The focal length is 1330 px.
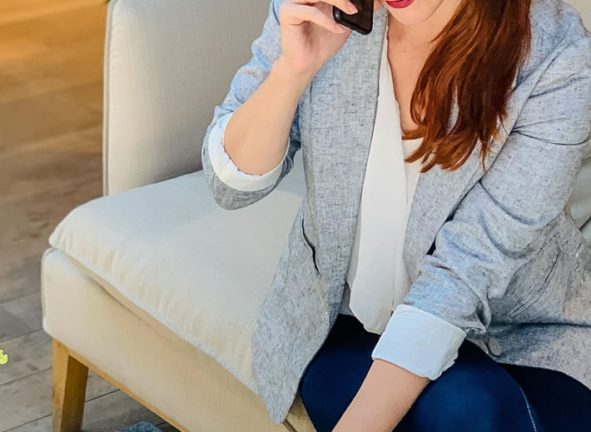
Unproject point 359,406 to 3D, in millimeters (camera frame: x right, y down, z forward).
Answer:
(65, 196, 1365)

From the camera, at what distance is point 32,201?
2.99 m

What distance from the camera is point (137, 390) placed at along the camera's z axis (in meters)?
1.94

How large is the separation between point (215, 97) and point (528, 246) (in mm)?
757

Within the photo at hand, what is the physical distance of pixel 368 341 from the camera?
1.54 meters

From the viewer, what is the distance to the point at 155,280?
182 cm

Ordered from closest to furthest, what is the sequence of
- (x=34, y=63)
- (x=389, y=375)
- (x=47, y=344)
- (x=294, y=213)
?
(x=389, y=375), (x=294, y=213), (x=47, y=344), (x=34, y=63)

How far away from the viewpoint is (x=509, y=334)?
1528 mm

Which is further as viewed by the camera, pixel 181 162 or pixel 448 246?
pixel 181 162

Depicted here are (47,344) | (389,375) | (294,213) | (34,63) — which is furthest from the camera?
(34,63)

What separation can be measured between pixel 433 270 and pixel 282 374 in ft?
0.78

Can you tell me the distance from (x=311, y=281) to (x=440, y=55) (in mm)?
311

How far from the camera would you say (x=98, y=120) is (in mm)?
3454

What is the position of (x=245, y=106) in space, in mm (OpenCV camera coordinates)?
(-55, -122, 1475)

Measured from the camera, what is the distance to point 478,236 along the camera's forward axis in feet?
4.74

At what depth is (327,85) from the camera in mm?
1506

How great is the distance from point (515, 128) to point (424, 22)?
0.15 metres

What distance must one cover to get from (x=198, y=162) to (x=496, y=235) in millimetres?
784

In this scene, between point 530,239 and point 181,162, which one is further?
point 181,162

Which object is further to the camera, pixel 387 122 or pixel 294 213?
pixel 294 213

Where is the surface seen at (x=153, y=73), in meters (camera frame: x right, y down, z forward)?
(-0.21, -0.21, 2.00)

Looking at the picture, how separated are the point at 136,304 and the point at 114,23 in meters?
0.45

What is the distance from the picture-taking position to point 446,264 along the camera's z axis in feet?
4.73
